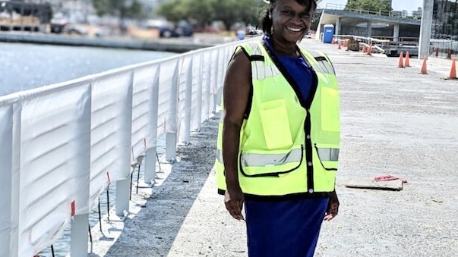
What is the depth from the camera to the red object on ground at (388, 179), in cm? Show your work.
Edge pixels: (374, 177), (406, 179)
True span across the line of sight ~ 35.5 cm
Span in pixels = sqrt((406 - 374)**2 + (179 - 177)**2) = 32 px
Focal length ~ 900 px
Distance = focal length * true span / span in pixels = 900 * 35.5 / 32 = 998.4 cm
